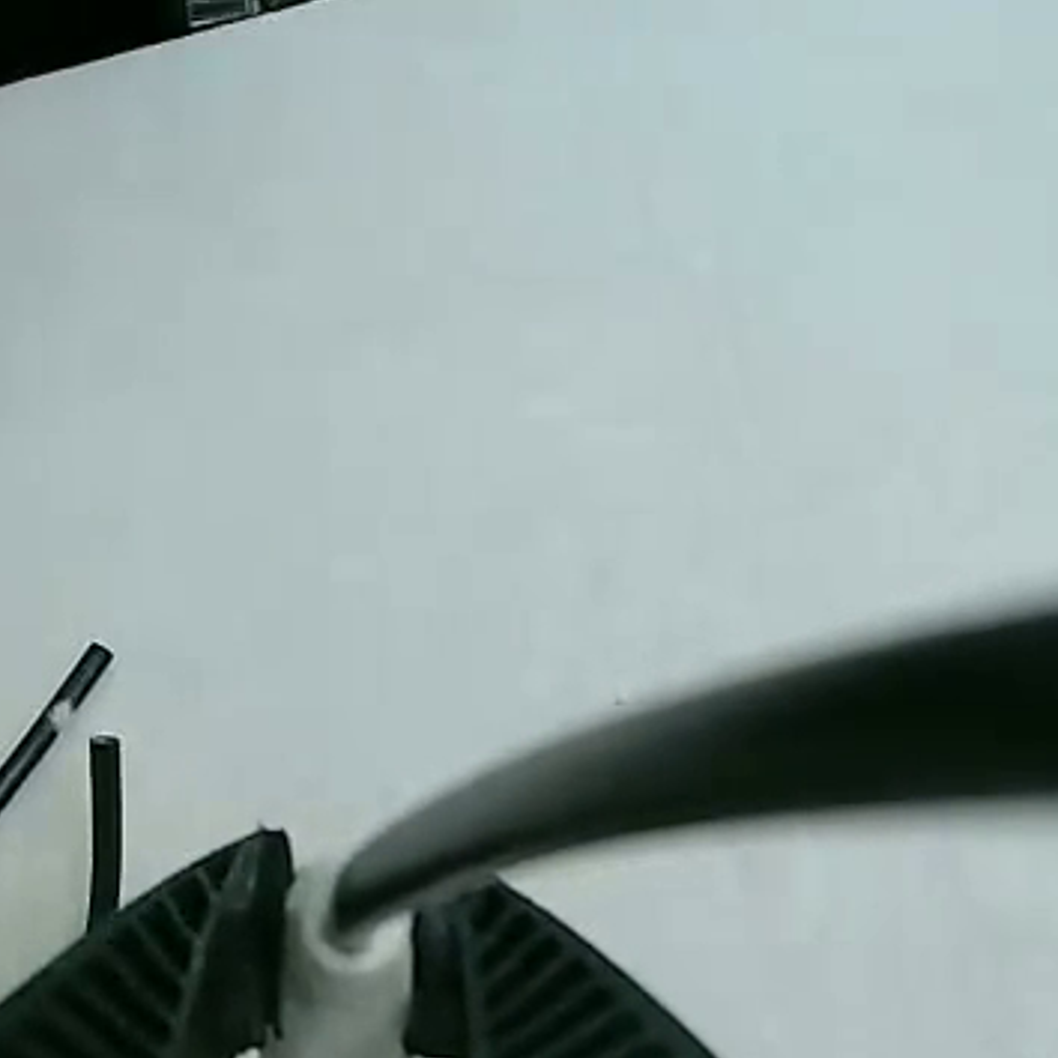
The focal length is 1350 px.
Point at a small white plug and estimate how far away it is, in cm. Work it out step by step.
Location: (336, 1035)
Endpoints: (281, 987), (411, 1009)
Size in the image = sqrt((411 - 281)^2 + (1009 - 987)^2) = 132 px
Actual size: about 1.2 cm
Distance from the camera = focal length * actual size / size in the image = 1350 * 1.2 / 132 = 12.3 cm
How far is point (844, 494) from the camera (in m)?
0.261
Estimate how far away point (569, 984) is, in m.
0.111
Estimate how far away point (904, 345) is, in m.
0.272
